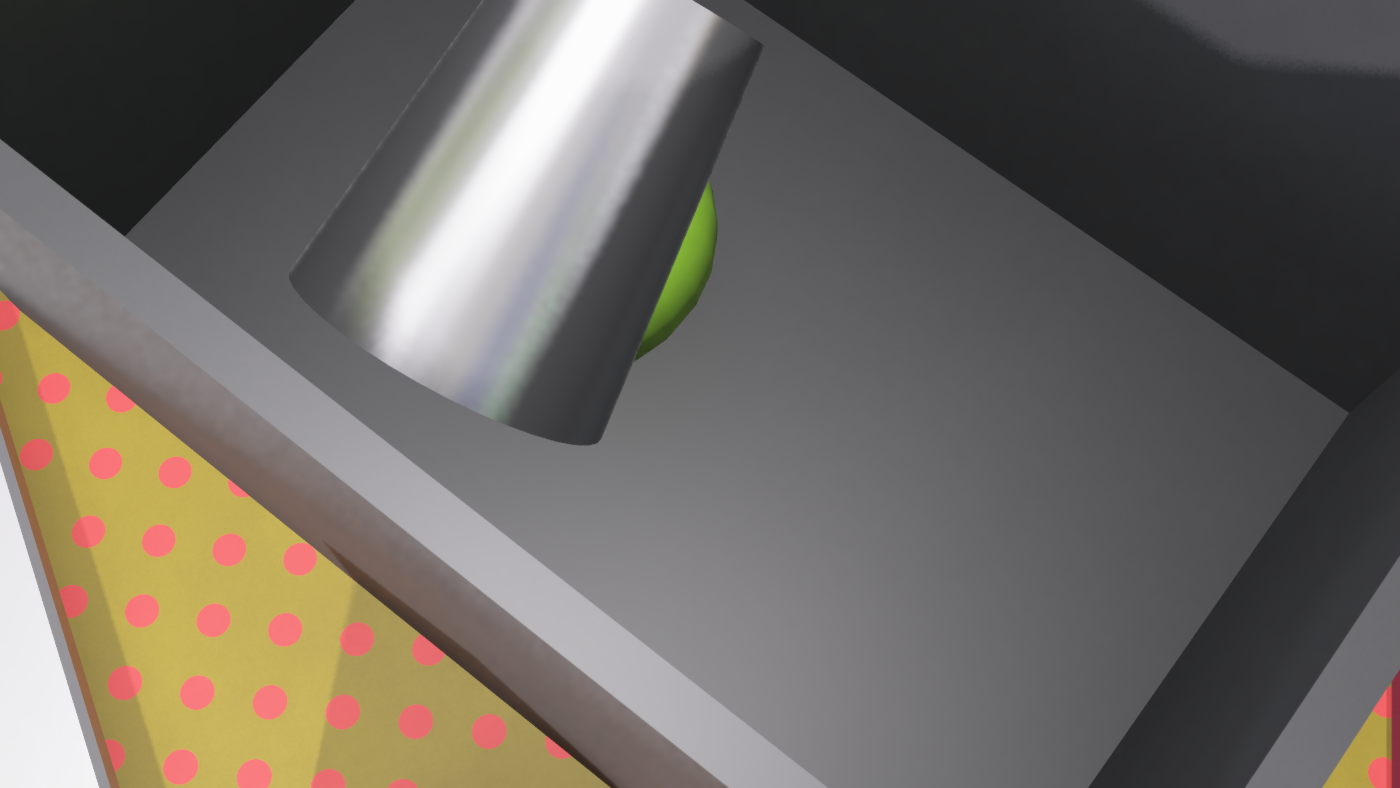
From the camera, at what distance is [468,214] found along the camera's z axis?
0.327m

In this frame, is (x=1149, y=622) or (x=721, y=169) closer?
(x=1149, y=622)

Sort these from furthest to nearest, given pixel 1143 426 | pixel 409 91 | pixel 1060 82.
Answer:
1. pixel 409 91
2. pixel 1143 426
3. pixel 1060 82

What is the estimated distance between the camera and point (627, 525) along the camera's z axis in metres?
0.441

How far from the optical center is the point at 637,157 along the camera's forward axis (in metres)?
0.330

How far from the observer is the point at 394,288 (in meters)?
0.328

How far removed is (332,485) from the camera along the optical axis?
287 mm

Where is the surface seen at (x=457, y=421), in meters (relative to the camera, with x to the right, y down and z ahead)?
(-0.062, 0.007, 0.450)

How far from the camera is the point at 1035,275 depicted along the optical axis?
18.29 inches

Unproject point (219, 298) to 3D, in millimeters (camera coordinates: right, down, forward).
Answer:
(-126, -25, 460)

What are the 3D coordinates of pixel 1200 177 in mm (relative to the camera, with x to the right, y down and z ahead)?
(118, -51, 412)

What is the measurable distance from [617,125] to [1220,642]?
175 mm

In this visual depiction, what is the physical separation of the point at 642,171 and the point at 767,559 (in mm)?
138

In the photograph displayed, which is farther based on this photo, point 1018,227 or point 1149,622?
point 1018,227

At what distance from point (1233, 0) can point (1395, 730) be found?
32.37 inches

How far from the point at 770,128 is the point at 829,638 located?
0.141 metres

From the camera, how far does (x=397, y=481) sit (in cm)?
27.1

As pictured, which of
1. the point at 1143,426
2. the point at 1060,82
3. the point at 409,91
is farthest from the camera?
the point at 409,91

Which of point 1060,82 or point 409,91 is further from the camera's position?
point 409,91

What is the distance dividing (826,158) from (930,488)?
9.6 centimetres

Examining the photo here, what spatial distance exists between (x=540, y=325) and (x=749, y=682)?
0.444 ft

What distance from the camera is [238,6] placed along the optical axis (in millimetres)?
444

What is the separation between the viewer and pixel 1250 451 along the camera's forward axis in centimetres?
44.9
